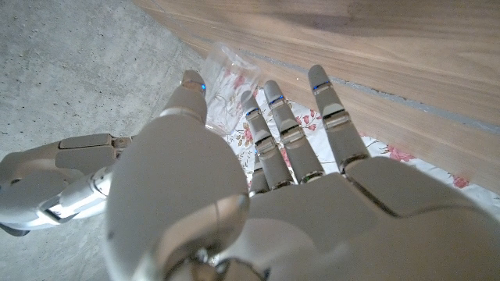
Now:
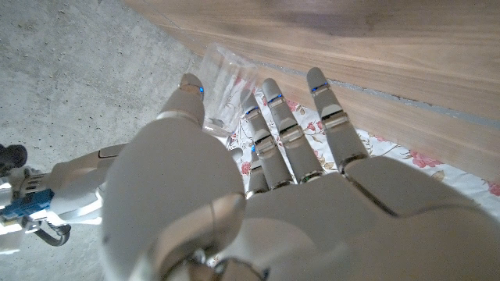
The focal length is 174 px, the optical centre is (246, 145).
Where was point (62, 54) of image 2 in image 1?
[34, 31]
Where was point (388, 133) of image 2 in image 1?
[369, 128]
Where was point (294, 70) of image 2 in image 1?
[281, 62]
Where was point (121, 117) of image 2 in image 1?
[102, 104]
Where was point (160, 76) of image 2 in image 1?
[145, 63]
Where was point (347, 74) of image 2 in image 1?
[331, 66]
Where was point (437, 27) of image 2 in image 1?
[411, 19]
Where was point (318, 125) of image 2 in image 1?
[304, 119]
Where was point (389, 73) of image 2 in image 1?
[369, 66]
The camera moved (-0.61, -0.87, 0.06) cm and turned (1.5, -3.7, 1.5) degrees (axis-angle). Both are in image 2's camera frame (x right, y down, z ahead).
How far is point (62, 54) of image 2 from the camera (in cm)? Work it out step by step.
In image 1: (34, 31)
Lens distortion: small, but non-square pixels can throw off triangulation
Depth by eye: about 50.2 cm
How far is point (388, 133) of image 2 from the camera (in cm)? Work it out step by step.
In image 1: (369, 128)
Lens distortion: small
Corrected for the turn = (369, 128) rotated by (-1.5, 3.7, -1.5) degrees = (386, 128)
Disparity in y = 128 - 133 = -5 px, too small to triangulate
Depth by eye: about 37.2 cm
